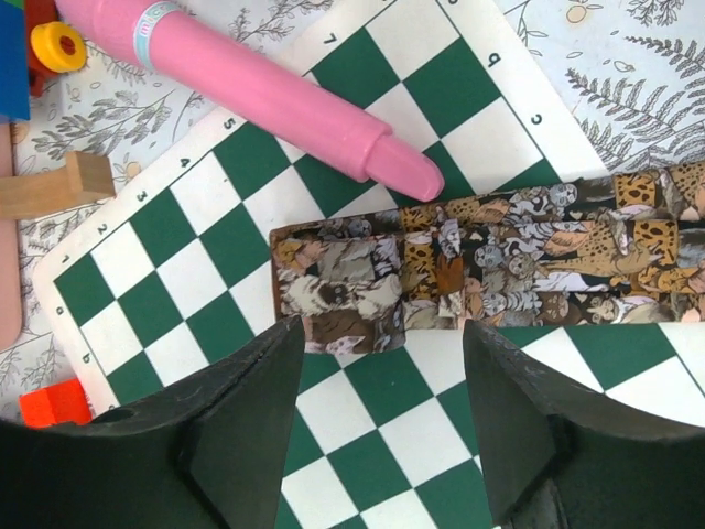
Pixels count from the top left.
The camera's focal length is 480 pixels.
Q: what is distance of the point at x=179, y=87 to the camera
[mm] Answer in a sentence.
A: The depth is 292 millimetres.
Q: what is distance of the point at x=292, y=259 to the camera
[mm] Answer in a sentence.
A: The depth is 218 millimetres.
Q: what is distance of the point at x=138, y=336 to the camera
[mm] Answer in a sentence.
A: The depth is 308 millimetres.
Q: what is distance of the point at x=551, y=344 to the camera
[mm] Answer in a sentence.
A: The depth is 226 millimetres.
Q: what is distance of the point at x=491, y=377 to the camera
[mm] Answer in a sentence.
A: The depth is 105 millimetres.
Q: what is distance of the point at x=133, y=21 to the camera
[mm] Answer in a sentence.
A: The depth is 252 millimetres.
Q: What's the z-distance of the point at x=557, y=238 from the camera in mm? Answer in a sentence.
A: Its depth is about 211 millimetres.
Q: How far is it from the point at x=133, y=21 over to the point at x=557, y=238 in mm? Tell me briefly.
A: Straight line: 239 millimetres.
